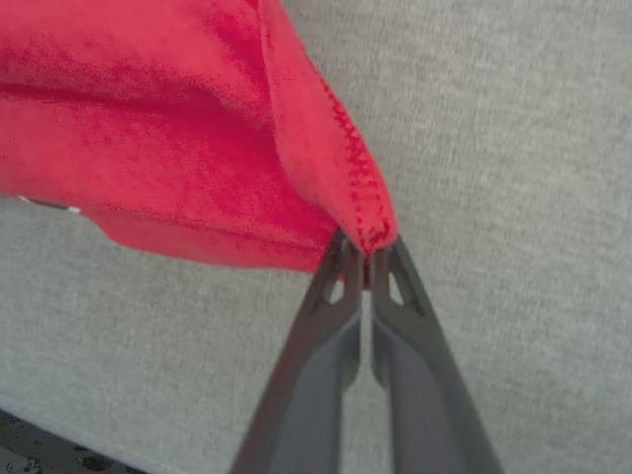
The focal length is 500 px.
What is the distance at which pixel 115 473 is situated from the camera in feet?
0.59

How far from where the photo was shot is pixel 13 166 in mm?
170

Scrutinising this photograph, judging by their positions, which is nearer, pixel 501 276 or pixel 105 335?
pixel 501 276

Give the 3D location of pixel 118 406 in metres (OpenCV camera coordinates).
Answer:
(-0.065, 0.056, 0.174)

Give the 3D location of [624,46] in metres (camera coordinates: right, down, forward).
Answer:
(0.090, -0.055, 0.133)

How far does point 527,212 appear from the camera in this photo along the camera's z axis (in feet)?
0.46

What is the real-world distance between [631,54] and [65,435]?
0.721 ft

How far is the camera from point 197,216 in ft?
0.51

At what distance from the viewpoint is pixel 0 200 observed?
0.18 m

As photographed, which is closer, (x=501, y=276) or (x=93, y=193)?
(x=501, y=276)

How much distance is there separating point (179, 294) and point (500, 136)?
0.11 meters

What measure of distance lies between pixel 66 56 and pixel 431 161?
0.387 feet

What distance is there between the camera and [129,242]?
0.553 ft

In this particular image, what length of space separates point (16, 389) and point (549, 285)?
0.597 ft

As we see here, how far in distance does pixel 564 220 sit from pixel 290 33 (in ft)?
0.32

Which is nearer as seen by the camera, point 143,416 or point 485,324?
point 485,324

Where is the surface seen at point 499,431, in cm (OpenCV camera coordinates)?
(5.3, 5.6, 14.6)

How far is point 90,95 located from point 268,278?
0.08 meters

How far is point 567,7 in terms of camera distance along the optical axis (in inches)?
5.35

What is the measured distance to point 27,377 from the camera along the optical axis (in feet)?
0.60

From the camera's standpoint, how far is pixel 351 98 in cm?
15.0
